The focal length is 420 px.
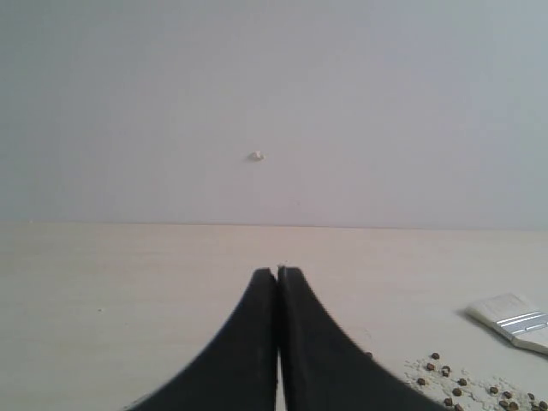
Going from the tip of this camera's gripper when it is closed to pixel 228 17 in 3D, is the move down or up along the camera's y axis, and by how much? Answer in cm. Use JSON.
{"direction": "up", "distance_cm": 26.3}

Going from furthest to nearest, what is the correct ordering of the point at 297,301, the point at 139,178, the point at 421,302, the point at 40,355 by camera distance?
the point at 139,178
the point at 421,302
the point at 40,355
the point at 297,301

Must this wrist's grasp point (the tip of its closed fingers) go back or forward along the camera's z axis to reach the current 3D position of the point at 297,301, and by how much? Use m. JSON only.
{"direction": "back", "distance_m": 0.025}

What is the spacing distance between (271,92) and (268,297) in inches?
22.32

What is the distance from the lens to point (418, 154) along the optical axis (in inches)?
29.07

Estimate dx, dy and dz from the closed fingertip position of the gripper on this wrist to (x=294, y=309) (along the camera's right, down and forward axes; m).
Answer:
(0.003, -0.005, -0.029)

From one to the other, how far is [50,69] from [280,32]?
0.311 metres

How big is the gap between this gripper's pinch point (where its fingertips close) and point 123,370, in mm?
340

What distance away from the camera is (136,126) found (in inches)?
24.02

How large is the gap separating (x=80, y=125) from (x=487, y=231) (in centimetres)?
75.1

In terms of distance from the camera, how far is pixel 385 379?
0.066 m

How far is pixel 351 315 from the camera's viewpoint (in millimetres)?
516

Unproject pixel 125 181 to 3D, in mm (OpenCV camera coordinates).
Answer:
(-223, -7, 643)

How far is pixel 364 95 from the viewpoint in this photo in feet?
2.209

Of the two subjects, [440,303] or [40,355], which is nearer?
[40,355]

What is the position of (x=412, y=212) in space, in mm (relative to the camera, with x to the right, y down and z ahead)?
(260, 49, 785)

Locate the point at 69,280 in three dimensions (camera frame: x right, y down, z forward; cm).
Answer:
(-24.8, 11.5, 52.1)

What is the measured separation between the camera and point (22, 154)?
592mm

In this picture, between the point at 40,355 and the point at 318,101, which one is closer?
the point at 40,355

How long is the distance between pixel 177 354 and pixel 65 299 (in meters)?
0.159

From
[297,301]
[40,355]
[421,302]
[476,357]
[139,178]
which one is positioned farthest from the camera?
[139,178]

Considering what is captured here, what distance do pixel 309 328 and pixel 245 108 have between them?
57.6 centimetres

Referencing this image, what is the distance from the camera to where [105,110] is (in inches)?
23.24

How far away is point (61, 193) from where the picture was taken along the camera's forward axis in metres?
0.629

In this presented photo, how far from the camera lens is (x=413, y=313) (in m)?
0.535

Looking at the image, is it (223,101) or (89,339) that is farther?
(223,101)

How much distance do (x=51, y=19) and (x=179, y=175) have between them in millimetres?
264
